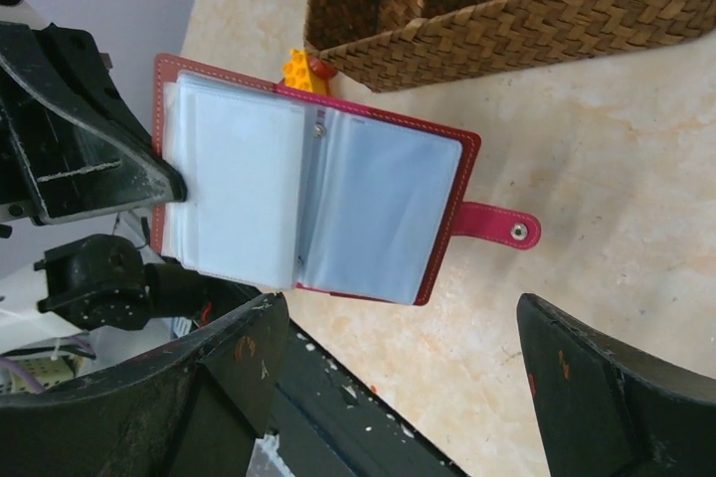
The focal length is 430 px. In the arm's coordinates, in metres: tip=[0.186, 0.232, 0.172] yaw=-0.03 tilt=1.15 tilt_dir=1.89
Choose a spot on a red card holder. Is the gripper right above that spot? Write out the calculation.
Red card holder: at (472, 219)
Spot straight below the gripper: (552, 306)
Offset right in the image ≈ -0.012 m
Offset up in the image ≈ 0.044 m
Image right, in the arm's axes = (cos(yaw), sin(yaw)) = (cos(-0.03), sin(-0.03)) = (1.000, -0.030)
Image up, in the arm's axes = (-sin(yaw), cos(yaw)) = (0.030, 1.000)
Move = offset right * image right + offset up * image up = -0.012 * (1.000, -0.030) + 0.044 * (0.030, 1.000) = (-0.011, 0.044) m
Target = tip + move = (0.186, 0.232) + (-0.011, 0.044) = (0.175, 0.276) m
Length of the move = sqrt((-0.011)^2 + 0.044^2) = 0.045 m
Lined up (within 0.02 m)? 0.045 >= 0.02, so no
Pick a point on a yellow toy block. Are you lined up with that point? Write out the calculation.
Yellow toy block: at (299, 74)
Spot straight below the gripper: (552, 306)
Offset right in the image ≈ -0.211 m
Offset up in the image ≈ 0.214 m
Image right, in the arm's axes = (cos(yaw), sin(yaw)) = (cos(-0.03), sin(-0.03)) = (1.000, -0.030)
Image up, in the arm's axes = (-sin(yaw), cos(yaw)) = (0.030, 1.000)
Move = offset right * image right + offset up * image up = -0.211 * (1.000, -0.030) + 0.214 * (0.030, 1.000) = (-0.205, 0.220) m
Target = tip + move = (0.186, 0.232) + (-0.205, 0.220) = (-0.019, 0.452) m
Length of the move = sqrt((-0.205)^2 + 0.220^2) = 0.301 m
Lined up (within 0.02 m)? 0.301 >= 0.02, so no
